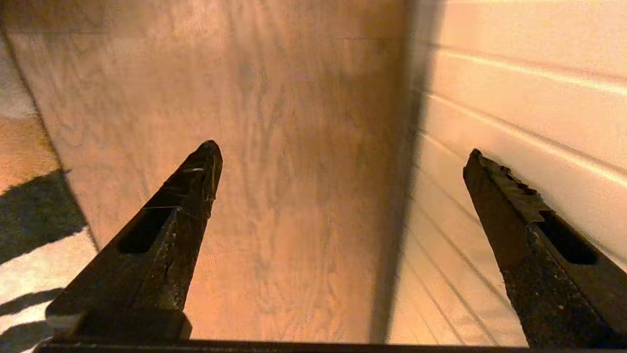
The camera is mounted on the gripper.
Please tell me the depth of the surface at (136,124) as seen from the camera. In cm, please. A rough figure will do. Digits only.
41
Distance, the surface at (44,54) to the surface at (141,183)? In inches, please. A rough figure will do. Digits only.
7
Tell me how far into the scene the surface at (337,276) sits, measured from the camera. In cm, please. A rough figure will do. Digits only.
60
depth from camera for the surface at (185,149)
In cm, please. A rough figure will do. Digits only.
43
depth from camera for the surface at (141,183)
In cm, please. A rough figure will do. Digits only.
44
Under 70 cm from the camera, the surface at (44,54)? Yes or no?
Yes.
